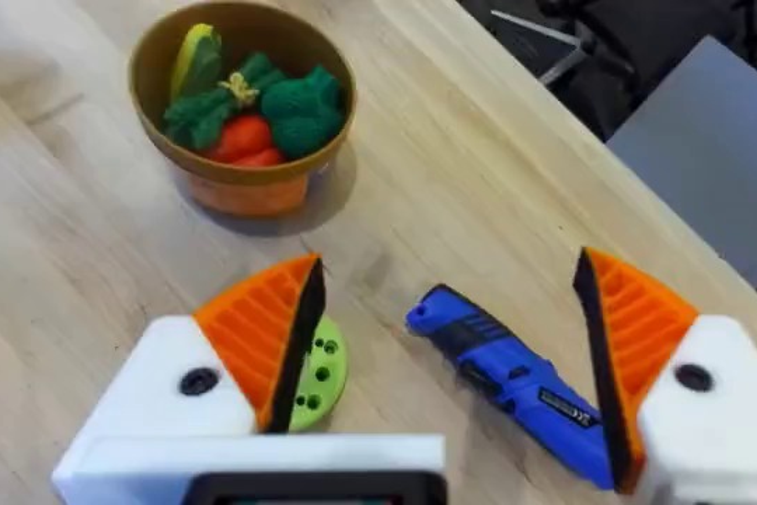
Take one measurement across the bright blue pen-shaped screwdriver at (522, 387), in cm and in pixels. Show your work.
True size: about 4.9 cm
Opposite edges: (503, 409), (546, 360)
Apparent size = sqrt((546 - 503)^2 + (409 - 360)^2) = 65 px
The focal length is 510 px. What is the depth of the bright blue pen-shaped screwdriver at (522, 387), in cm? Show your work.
Distance = focal length * true size / apparent size = 510 * 4.9 / 65 = 38.4 cm
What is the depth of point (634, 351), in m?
0.130
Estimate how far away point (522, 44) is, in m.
1.651
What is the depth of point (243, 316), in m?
0.141
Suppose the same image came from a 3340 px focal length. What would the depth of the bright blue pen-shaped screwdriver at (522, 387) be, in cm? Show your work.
Distance = focal length * true size / apparent size = 3340 * 4.9 / 65 = 251.8 cm
